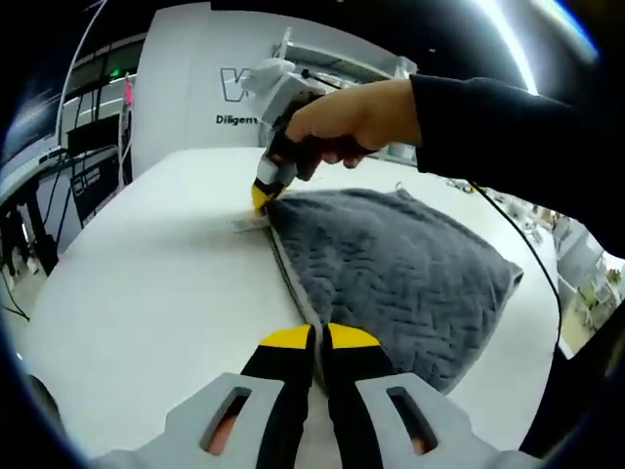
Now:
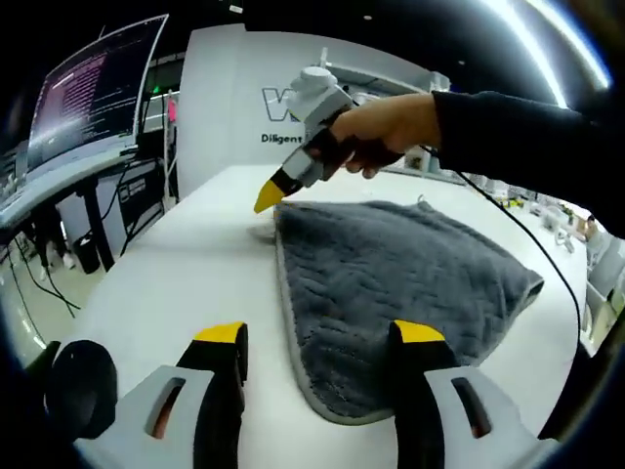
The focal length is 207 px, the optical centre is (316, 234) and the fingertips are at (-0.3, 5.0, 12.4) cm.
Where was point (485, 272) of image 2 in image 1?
[473, 264]
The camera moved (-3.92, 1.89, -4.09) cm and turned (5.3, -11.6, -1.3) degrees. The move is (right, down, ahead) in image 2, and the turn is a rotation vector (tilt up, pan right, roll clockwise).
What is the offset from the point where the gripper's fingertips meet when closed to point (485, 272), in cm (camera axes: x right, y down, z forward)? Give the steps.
In image 1: (473, 264)
Lens distortion: too large to triangulate
Depth ~ 20.3 cm
Right of the camera ~ 22.6 cm
Down from the camera ~ 5.1 cm
From the fingertips = (right, down, depth) - fingertips = (22.6, 5.1, 20.3) - (-0.3, 5.0, 12.4) = (22.9, 0.1, 7.9) cm
Is that point where the fingertips would close? no
